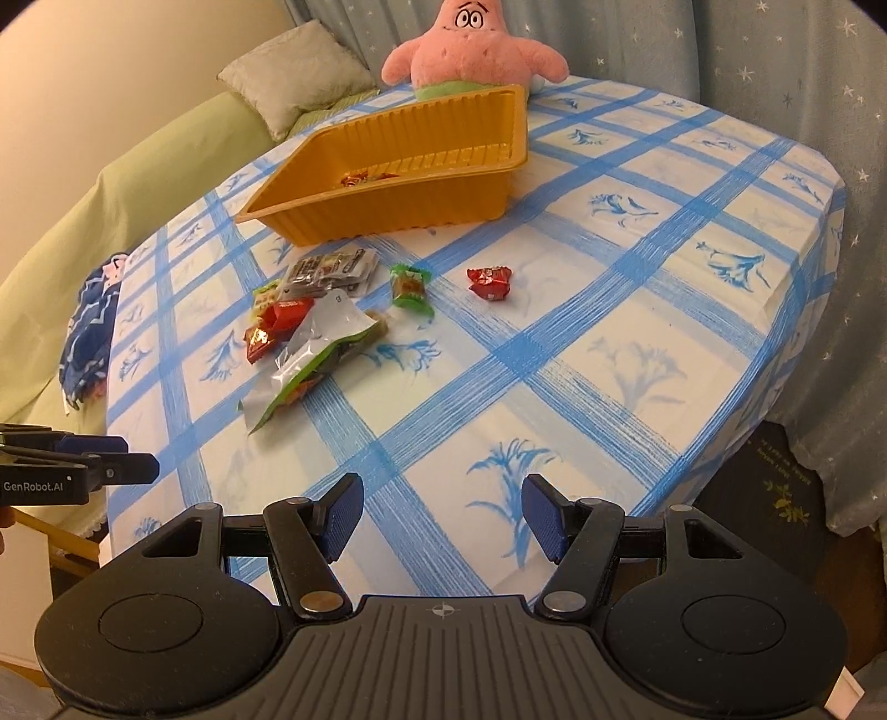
Sorting items by how far they are from the camera, farthest first, does the small red candy @ (491, 283) come after the pink star plush toy @ (469, 51)? yes
Moving at the same steady speed straight from the camera, which could the gripper reach last, the small red candy @ (491, 283) or the pink star plush toy @ (469, 51)? the pink star plush toy
